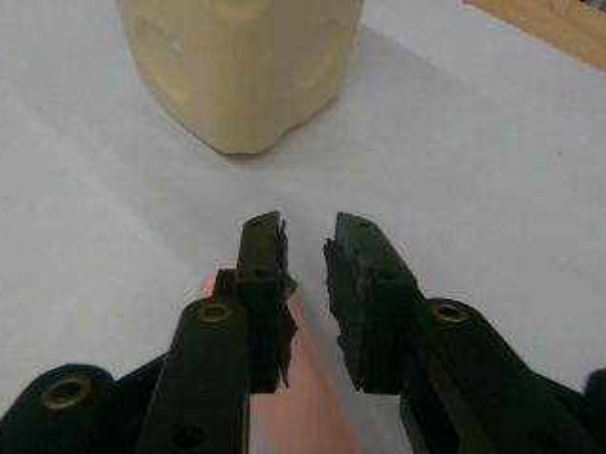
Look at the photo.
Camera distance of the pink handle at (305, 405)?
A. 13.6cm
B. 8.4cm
A
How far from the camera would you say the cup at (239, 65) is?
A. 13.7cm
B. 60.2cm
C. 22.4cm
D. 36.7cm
A
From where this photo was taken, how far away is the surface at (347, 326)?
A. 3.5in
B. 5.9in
A
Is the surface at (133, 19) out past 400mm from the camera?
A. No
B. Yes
A
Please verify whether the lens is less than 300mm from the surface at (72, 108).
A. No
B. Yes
B
